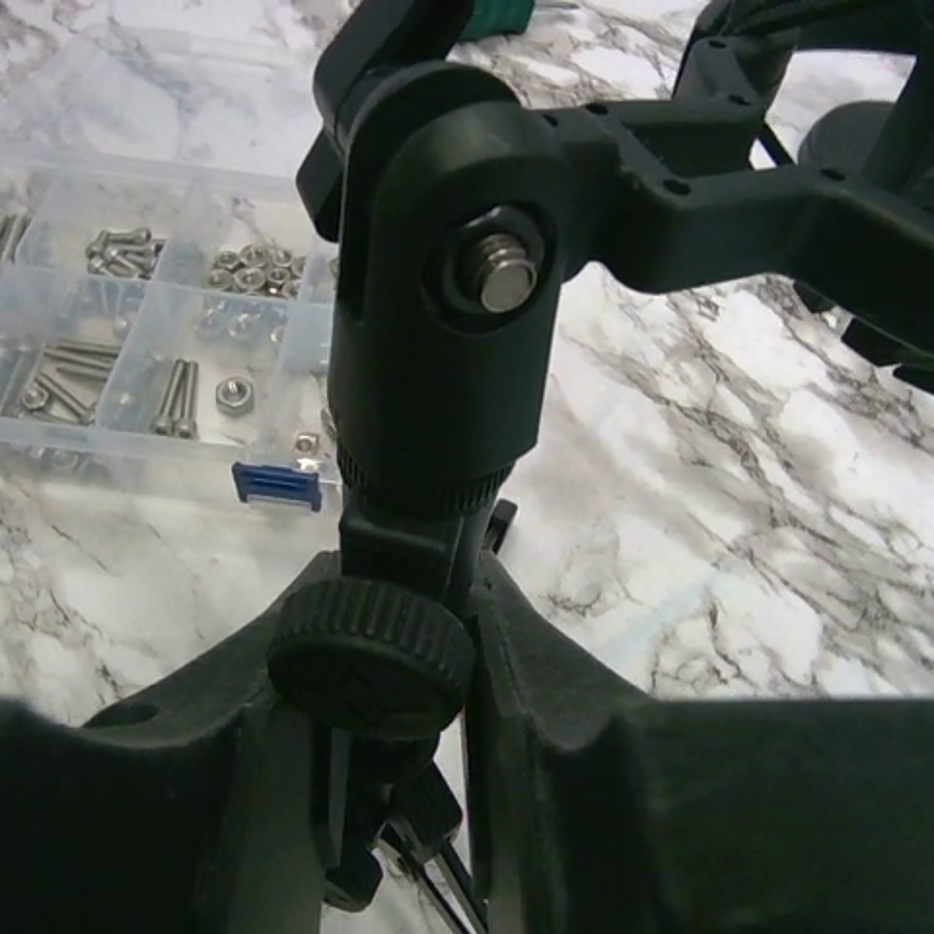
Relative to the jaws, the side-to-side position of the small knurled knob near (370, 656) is 0.2 centimetres to the left.
